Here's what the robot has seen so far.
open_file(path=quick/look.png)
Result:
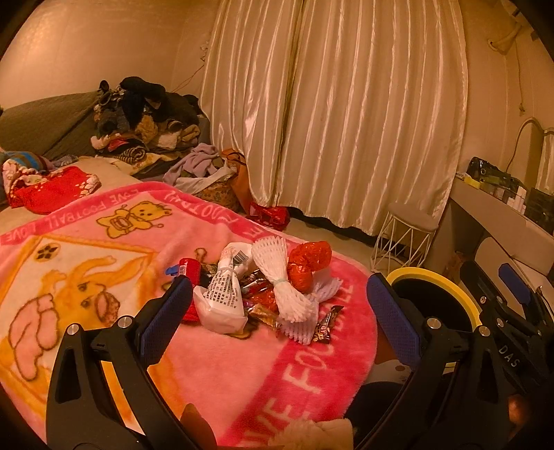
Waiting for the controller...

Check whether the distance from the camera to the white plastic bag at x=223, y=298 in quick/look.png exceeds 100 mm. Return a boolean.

True

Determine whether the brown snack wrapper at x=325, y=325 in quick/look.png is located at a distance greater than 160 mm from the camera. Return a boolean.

True

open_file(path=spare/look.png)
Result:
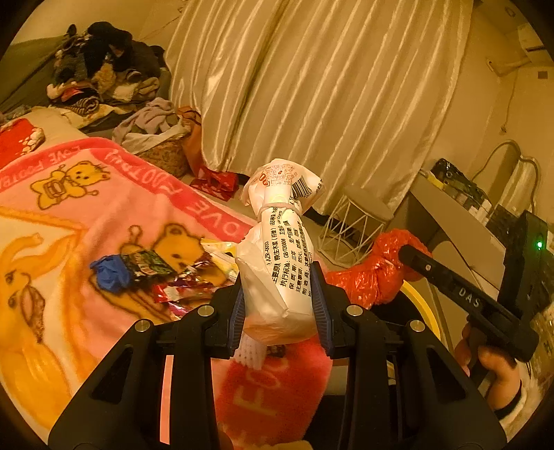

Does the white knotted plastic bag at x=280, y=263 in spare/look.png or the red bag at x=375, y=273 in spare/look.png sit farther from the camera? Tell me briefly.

The red bag is further away.

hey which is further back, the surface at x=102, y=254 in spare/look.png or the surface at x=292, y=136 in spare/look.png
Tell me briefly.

The surface at x=292, y=136 in spare/look.png is further.

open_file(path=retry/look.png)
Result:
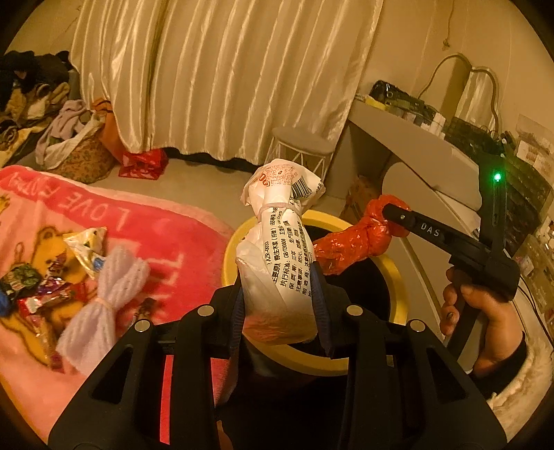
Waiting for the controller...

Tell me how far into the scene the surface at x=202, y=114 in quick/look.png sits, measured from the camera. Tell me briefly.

I'd say 1743 mm.

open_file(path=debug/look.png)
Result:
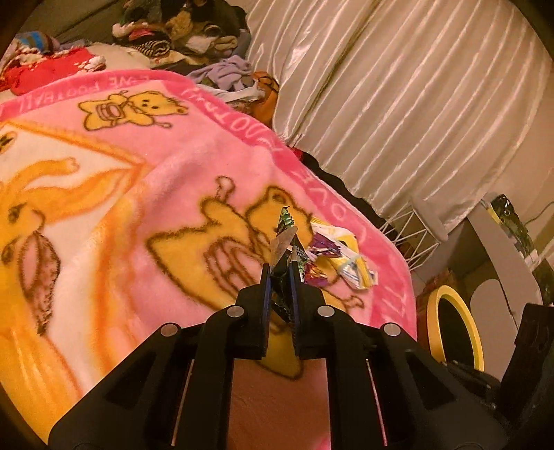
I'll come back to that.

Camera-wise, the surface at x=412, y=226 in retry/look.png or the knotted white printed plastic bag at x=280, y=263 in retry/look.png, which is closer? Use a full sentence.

It's the knotted white printed plastic bag at x=280, y=263 in retry/look.png.

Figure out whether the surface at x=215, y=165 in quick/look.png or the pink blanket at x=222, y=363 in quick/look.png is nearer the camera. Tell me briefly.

Pretty sure it's the pink blanket at x=222, y=363 in quick/look.png.

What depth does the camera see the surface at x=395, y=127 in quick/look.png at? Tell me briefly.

About 1157 mm.

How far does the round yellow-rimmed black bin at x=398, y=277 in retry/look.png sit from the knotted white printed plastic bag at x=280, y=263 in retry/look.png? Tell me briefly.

The distance is about 276 mm.

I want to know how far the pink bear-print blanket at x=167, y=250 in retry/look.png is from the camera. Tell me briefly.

I'd say 258 mm.

